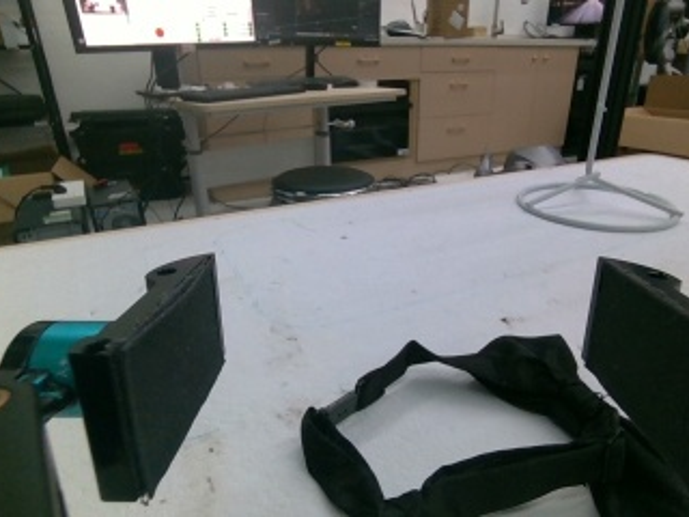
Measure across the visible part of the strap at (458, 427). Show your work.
Actual span ≈ 11.1 cm
Opposite edges: (302, 438), (615, 417)
Span in pixels = sqrt((615 - 302)^2 + (438 - 417)^2) = 314 px
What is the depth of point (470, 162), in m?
3.269
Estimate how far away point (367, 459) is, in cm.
16.8
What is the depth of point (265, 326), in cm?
25.0
